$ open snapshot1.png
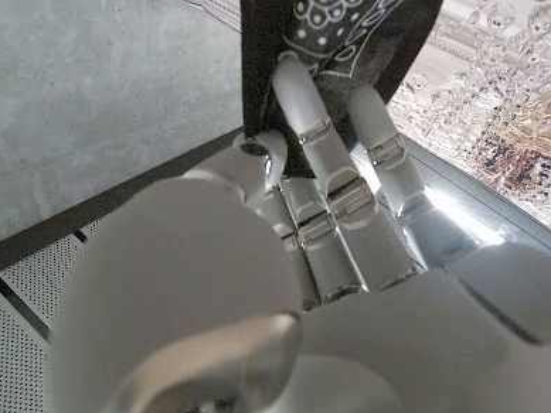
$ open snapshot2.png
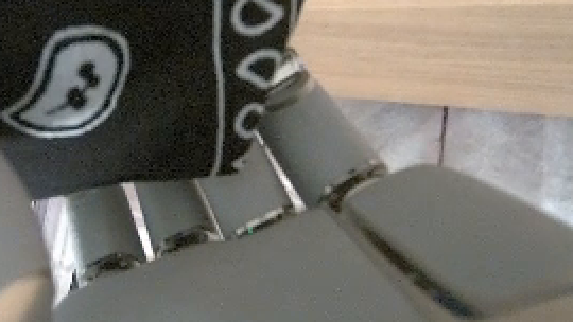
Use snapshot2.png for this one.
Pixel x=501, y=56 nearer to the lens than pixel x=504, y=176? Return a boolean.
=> True
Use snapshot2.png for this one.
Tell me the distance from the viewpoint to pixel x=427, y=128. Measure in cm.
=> 52.9 centimeters
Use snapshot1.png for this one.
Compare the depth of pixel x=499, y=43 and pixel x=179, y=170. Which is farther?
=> Pixel x=179, y=170
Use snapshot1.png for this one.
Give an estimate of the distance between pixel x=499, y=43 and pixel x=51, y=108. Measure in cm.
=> 92.9 centimeters
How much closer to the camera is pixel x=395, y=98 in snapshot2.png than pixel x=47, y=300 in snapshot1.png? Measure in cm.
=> 32.9 centimeters
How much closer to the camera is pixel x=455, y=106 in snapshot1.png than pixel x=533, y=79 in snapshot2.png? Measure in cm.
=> 12.3 centimeters
